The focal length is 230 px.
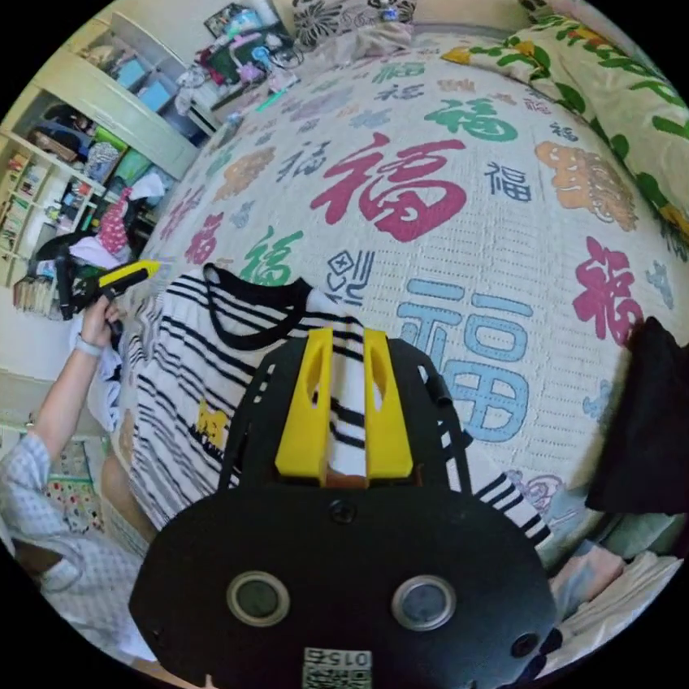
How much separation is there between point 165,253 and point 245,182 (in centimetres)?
28.1

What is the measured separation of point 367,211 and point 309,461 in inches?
9.58

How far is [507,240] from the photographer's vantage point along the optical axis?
0.546ft

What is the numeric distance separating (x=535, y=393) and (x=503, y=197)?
19.4 cm

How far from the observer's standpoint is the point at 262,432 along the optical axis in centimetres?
6.9

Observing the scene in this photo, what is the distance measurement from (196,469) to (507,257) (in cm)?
44.9

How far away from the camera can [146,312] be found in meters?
0.39

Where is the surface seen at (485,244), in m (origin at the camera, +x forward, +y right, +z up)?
(0.174, 0.129, 0.090)

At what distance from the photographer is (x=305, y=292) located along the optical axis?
22.4 centimetres

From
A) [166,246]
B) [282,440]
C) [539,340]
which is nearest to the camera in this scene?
[282,440]

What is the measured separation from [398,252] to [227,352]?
0.22 meters

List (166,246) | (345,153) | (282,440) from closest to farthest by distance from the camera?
(282,440)
(345,153)
(166,246)

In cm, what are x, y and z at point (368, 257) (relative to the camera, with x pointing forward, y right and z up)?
(21.3, 2.3, 8.4)

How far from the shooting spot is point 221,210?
352mm

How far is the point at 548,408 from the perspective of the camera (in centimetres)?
13.5

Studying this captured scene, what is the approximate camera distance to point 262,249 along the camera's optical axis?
274mm

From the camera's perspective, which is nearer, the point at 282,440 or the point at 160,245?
the point at 282,440

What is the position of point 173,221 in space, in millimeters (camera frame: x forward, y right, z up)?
(471, -472, 333)

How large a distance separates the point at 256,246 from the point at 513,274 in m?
0.30

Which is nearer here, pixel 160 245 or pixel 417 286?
pixel 417 286

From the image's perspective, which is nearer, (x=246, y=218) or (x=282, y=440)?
(x=282, y=440)

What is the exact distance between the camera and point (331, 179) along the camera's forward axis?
10.11 inches

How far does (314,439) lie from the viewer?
6.8 cm
